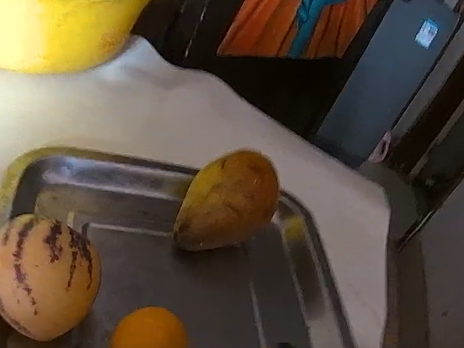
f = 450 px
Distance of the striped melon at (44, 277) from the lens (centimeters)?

About 17.9 cm

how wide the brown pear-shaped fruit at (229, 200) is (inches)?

About 2.6 in

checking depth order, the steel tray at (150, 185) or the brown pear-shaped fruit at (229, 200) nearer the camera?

The brown pear-shaped fruit

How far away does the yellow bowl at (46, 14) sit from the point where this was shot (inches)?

About 11.2 in

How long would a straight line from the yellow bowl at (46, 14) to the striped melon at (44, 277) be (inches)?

About 8.2 in

